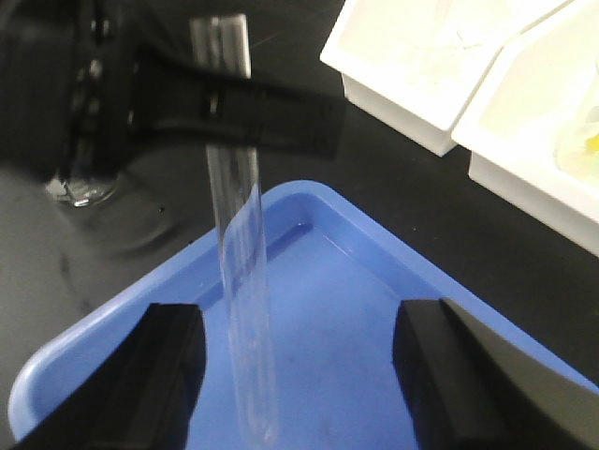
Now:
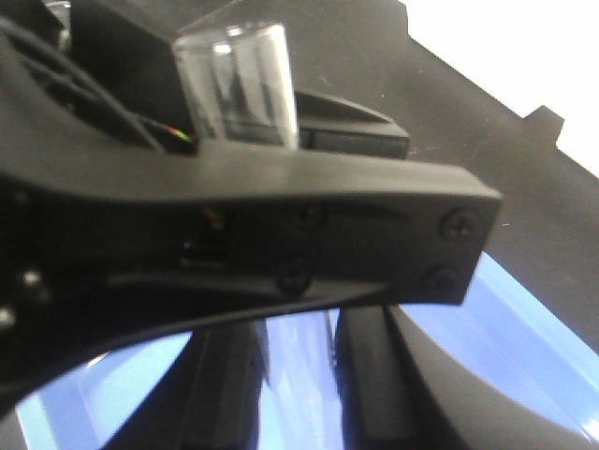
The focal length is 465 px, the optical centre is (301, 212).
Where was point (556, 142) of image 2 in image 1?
[468, 173]
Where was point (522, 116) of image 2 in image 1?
[440, 155]
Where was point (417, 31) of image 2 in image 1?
[352, 93]
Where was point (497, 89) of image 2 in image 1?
[418, 134]
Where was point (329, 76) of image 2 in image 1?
hidden
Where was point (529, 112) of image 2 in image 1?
[446, 151]
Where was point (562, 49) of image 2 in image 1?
[461, 97]
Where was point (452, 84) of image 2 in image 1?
[383, 133]
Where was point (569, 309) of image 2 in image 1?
[490, 298]
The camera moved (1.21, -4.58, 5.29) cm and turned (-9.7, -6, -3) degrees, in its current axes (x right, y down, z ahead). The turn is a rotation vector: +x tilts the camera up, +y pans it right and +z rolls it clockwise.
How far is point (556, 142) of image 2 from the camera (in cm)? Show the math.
Match in image 1: (468, 173)
Lens distortion: small
Without the rotation = (468, 173) rotated by (9.7, 6, 3) degrees = (535, 99)
Shift in y = 99 − 142 = -43 px
Pixels from centre = 99 − 212 = -113 px
Depth = (focal length × move down − pixels from centre × move ahead) / shift = (465 × (-4.58) − (-113) × 5.29) / (-43) = (-2129.7 − (-597.77)) / (-43) = -1531.93 / (-43) = 35.6 cm
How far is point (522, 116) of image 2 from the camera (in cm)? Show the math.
Match in image 1: (440, 155)
Lens distortion: small
Without the rotation = (440, 155) rotated by (9.7, 6, 3) degrees = (506, 78)
Shift in y = 78 − 116 = -38 px
Pixels from centre = 78 − 212 = -134 px
Depth = (focal length × move down − pixels from centre × move ahead) / shift = (465 × (-4.58) − (-134) × 5.29) / (-38) = (-2129.7 − (-708.86)) / (-38) = -1420.84 / (-38) = 37.4 cm
